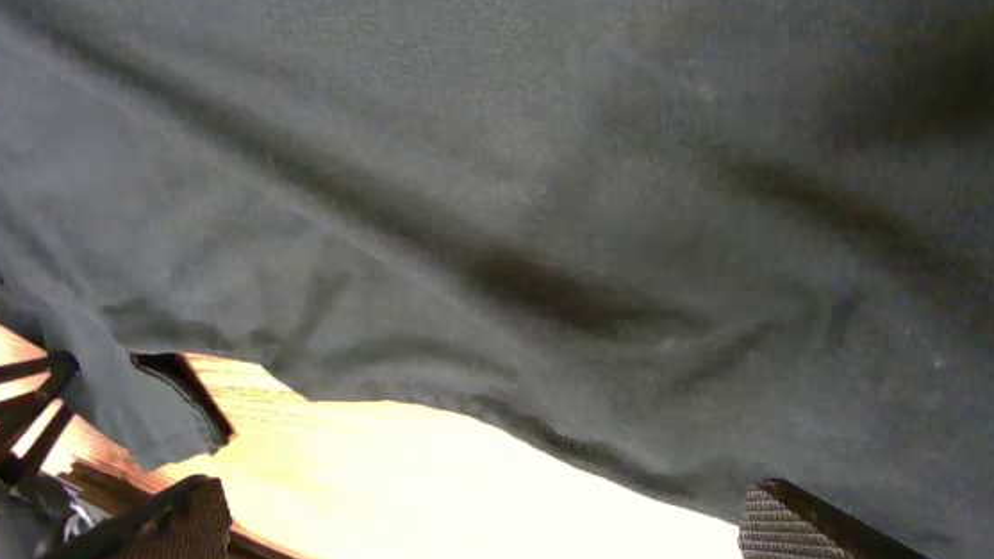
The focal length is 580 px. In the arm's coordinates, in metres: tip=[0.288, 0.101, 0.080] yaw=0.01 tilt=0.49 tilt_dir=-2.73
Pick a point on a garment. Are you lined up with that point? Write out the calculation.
Garment: pixel (634, 216)
Where the gripper would land: (628, 256)
Gap right in the picture: about 0.000 m
Gap up in the picture: about 0.012 m
Picture right, in the arm's axes = (cos(yaw), sin(yaw)) = (cos(0.01), sin(0.01)) = (1.000, 0.010)
Picture up, in the arm's axes = (-sin(yaw), cos(yaw)) = (-0.010, 1.000)
Move = gap right * picture right + gap up * picture up = 0.000 * (1.000, 0.010) + 0.012 * (-0.010, 1.000) = (0.000, 0.012) m
Goal = tip + move = (0.288, 0.101) + (0.000, 0.012) = (0.288, 0.113) m
Length of the move = sqrt(0.000^2 + 0.012^2) = 0.012 m
Lined up (within 0.02 m)? 0.012 < 0.02, so yes
